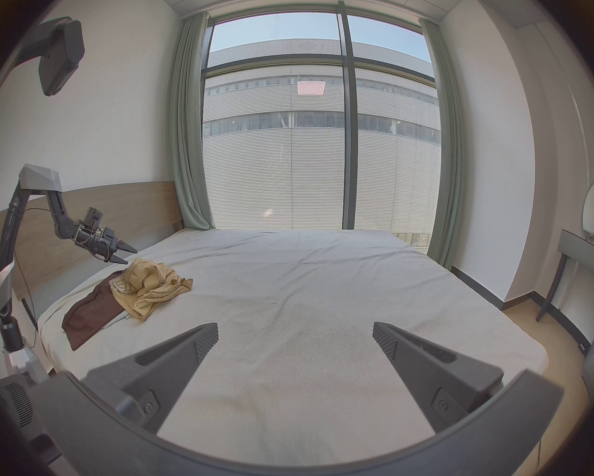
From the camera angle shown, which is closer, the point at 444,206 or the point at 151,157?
the point at 151,157

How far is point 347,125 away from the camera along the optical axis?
4.130ft

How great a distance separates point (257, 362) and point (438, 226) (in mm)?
1778

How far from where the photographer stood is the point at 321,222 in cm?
159.6

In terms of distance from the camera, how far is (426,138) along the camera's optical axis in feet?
3.944

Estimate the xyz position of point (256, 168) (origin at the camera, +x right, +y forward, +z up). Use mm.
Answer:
(-372, 1451, 638)

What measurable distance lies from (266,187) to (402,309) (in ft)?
4.584

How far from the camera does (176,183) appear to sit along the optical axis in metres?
1.254

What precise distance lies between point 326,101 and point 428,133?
1.027 meters

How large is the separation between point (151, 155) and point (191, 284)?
1.308m

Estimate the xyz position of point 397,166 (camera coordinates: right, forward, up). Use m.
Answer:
(0.911, 1.312, 0.649)

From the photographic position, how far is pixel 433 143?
1.206 m

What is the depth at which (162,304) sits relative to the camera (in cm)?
46.8

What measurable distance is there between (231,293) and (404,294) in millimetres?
634

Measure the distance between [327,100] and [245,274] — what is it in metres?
1.607

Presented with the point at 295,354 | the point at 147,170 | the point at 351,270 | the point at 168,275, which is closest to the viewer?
the point at 295,354

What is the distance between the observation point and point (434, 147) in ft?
3.983

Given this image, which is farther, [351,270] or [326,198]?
[326,198]

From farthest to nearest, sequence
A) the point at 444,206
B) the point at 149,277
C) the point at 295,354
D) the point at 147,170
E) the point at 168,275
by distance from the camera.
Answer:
the point at 444,206, the point at 147,170, the point at 168,275, the point at 149,277, the point at 295,354

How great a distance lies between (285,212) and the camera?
1.569 metres

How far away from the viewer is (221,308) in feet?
1.596

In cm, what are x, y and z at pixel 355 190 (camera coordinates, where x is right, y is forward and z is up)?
(50.1, 136.9, 40.8)

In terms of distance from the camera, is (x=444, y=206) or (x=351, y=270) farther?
(x=444, y=206)
